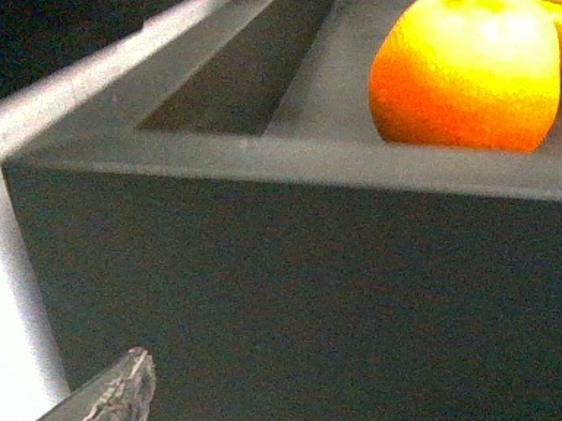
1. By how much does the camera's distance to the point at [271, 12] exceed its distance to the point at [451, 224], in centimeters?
18.9
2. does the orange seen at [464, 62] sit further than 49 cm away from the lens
No
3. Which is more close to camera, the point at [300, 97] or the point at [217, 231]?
point at [217, 231]
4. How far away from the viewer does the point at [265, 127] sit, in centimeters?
33.5
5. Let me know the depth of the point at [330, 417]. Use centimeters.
18.3
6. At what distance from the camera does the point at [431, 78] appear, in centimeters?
24.3
